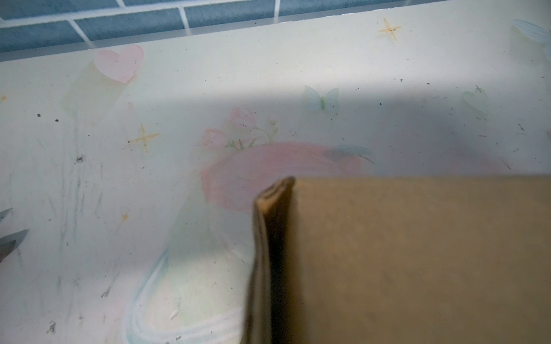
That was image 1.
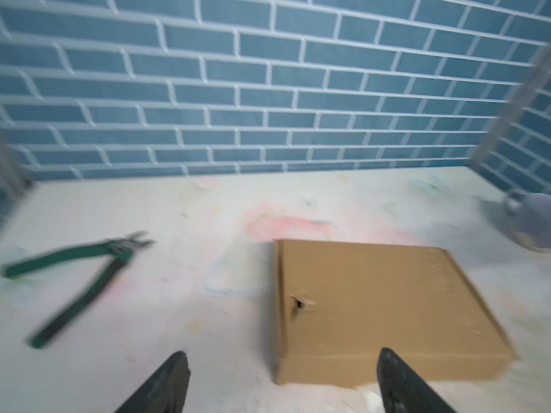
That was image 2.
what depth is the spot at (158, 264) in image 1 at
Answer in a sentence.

The spot at (158, 264) in image 1 appears at a camera distance of 171mm.

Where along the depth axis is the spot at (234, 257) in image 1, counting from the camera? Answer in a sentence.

The depth of the spot at (234, 257) in image 1 is 177mm.

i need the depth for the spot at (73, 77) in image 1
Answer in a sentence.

Relative to the camera, the spot at (73, 77) in image 1 sits at a depth of 211mm.

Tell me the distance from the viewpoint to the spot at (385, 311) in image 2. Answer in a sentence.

In camera coordinates, the spot at (385, 311) in image 2 has a depth of 273mm.

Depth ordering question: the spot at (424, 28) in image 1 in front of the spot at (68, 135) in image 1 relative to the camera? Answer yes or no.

no

